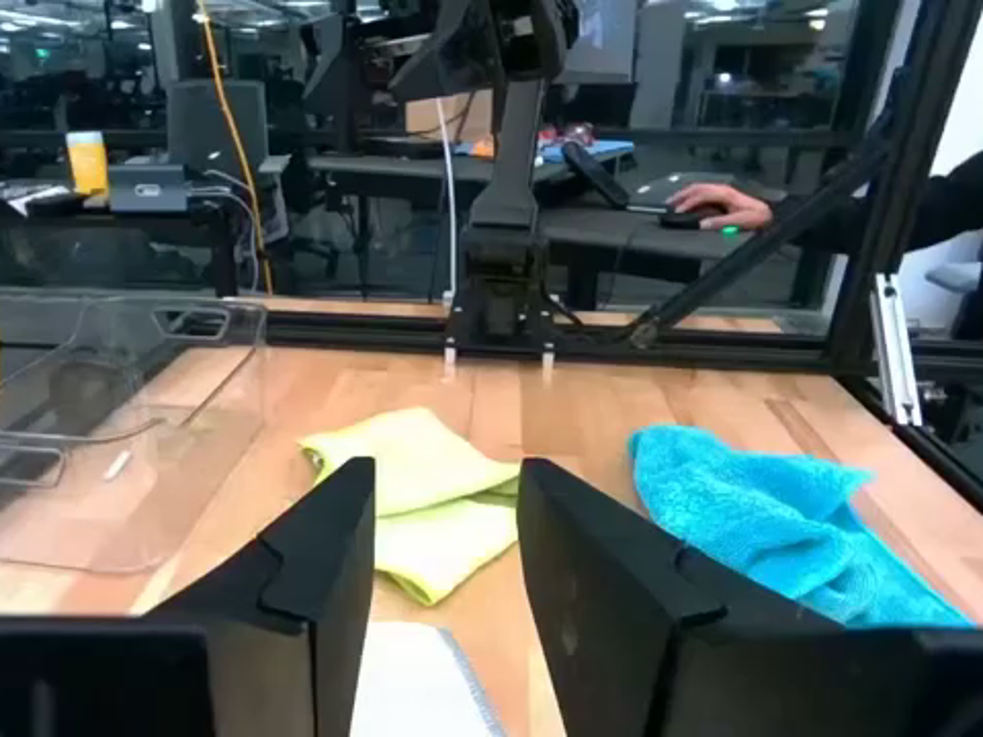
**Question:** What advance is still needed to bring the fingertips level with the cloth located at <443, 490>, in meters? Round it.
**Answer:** 0.33 m forward.

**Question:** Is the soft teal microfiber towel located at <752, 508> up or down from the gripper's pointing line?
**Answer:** Go down.

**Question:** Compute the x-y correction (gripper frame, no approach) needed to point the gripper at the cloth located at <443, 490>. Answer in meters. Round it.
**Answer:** It's 0.02 m to the right and 0.19 m down.

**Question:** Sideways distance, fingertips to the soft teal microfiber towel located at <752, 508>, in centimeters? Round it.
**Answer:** 21 cm to the right or so.

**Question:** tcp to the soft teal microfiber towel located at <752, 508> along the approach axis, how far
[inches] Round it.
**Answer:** 10 in or so.

